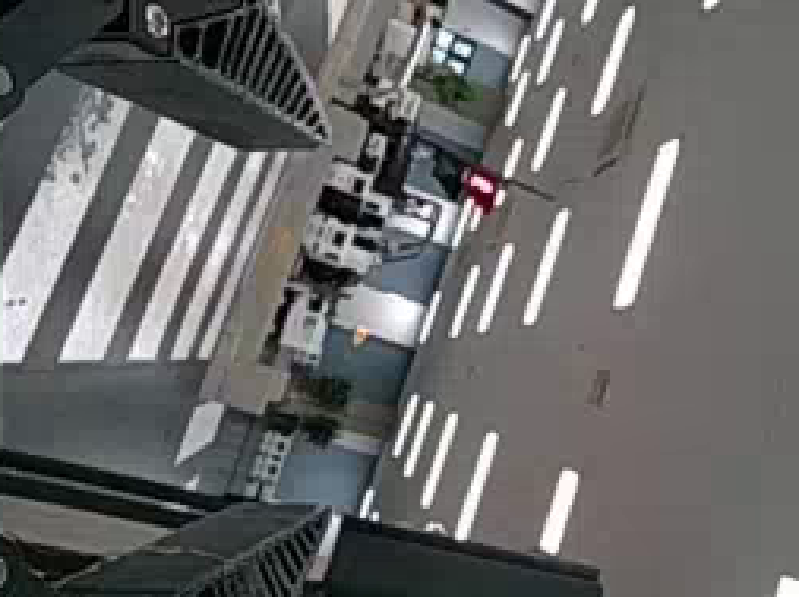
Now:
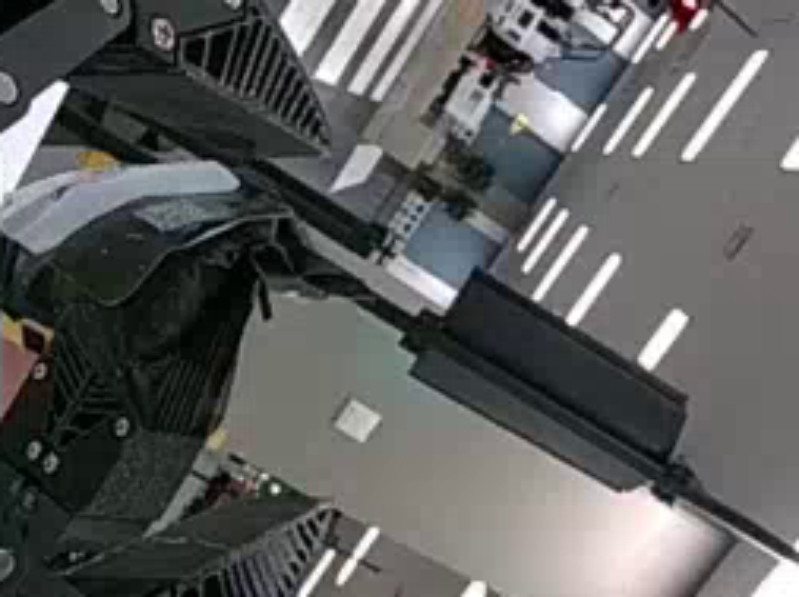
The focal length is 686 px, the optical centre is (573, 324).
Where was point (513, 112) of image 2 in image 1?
[351, 325]
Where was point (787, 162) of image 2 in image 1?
[618, 302]
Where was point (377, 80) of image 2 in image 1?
[200, 340]
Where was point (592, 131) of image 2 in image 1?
[434, 320]
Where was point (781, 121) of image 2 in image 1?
[601, 268]
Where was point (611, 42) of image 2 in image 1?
[427, 236]
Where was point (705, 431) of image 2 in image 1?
[629, 582]
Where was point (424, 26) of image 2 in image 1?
[238, 275]
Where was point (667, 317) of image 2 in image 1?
[559, 481]
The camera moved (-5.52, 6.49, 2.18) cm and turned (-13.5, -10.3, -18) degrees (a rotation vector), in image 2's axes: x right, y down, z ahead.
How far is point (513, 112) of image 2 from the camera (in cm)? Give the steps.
In image 1: (351, 325)
Lens distortion: small
With the camera's turn undone = (351, 325) rotated by (13.5, 10.3, 18) degrees = (510, 115)
Disparity in x = 510 - 513 = -3 px, too small to triangulate
Depth ≈ 1245.2 cm
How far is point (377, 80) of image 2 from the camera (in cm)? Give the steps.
In image 1: (200, 340)
Lens distortion: small
With the camera's turn undone = (200, 340) rotated by (13.5, 10.3, 18) degrees = (372, 89)
Disparity in y = 89 - 80 = 9 px, too small to triangulate
Depth ≈ 531.9 cm
